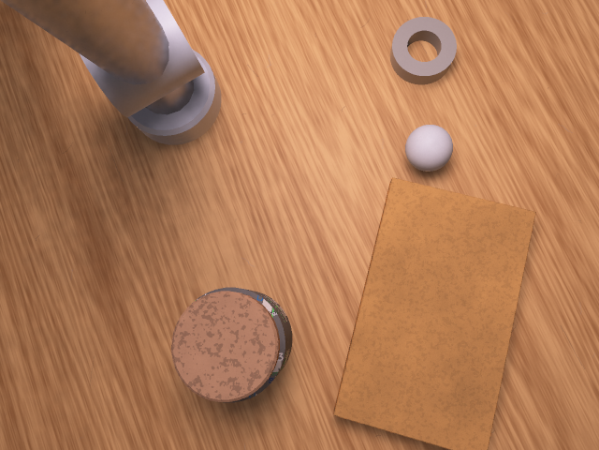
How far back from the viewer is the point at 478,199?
451 millimetres

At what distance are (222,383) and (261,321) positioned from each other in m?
0.053

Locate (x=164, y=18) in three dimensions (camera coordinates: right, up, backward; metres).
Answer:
(-0.102, 0.156, -0.384)

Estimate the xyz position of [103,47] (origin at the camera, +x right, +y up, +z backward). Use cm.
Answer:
(-10.8, 9.8, -28.1)

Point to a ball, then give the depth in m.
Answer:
(429,147), 0.443 m

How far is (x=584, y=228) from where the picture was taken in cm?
46.4

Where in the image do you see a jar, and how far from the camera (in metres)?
(231,344), 0.375 metres

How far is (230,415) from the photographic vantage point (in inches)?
18.05

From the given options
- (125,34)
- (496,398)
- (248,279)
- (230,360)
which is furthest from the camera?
(248,279)

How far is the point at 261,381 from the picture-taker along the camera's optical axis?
370mm

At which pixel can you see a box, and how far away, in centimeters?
(436, 317), 43.7 centimeters

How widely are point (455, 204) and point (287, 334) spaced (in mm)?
186

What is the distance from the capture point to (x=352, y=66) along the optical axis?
19.84 inches

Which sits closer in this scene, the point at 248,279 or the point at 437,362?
the point at 437,362

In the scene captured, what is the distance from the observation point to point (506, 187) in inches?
18.68

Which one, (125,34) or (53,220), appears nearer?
(125,34)

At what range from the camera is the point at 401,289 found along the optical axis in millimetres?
443

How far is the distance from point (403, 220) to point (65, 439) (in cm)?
36.6

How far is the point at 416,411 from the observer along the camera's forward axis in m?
0.426

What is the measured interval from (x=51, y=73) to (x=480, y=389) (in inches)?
20.16
